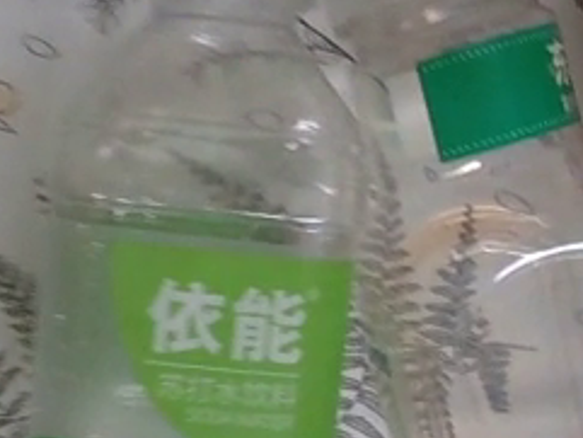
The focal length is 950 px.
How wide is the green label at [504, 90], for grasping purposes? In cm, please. I'd put it at 1.8 centimetres.
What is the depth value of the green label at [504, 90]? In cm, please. Approximately 16.5 centimetres.
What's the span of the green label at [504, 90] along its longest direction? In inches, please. 1.0 inches.
